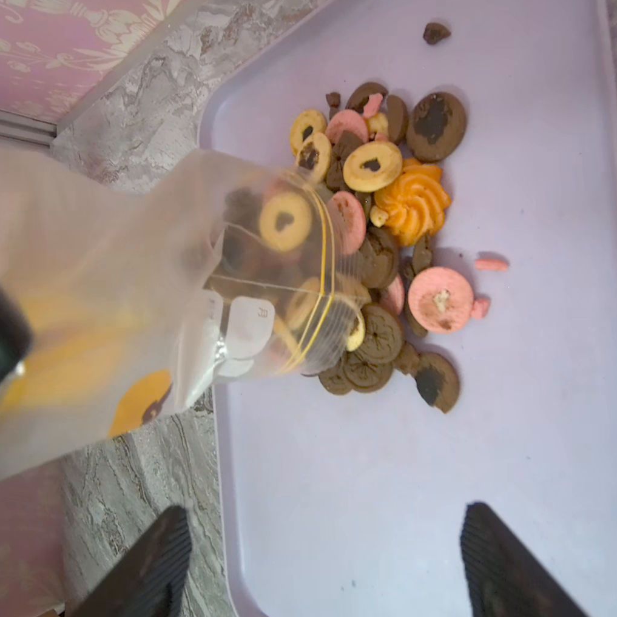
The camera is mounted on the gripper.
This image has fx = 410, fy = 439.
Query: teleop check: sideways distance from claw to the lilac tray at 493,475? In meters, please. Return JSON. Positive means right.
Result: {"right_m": 0.080}
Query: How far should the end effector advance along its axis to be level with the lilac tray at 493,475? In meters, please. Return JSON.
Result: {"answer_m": 0.074}
